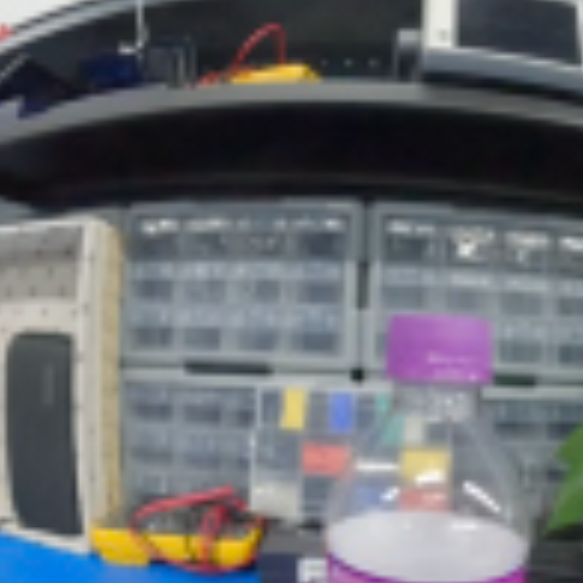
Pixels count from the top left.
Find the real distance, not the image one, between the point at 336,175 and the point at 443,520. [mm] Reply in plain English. The vector from the point at 336,175 to the point at 443,520 has a length of 606mm.
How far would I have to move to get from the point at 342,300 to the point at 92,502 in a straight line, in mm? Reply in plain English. The straight-line distance between the point at 342,300 and the point at 92,502 is 339mm.
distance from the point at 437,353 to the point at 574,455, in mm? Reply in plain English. As the crow flies, the point at 437,353 to the point at 574,455 is 372mm.
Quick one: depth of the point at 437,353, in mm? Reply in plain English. The point at 437,353 appears at a camera distance of 126mm.
